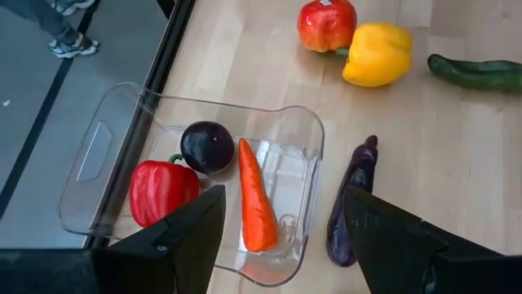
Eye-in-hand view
How far the fingers are from the orange carrot at <254, 198> (centimetres)? -> 21.1 cm
Would moving the gripper 20 cm in its pointing direction leave it still before the red pepper at <161, 189>? Yes or no? -> no
Please tell me the depth of the dark plum at <206, 146> as seen from the camera. Answer in centimetres. -> 31.5 cm
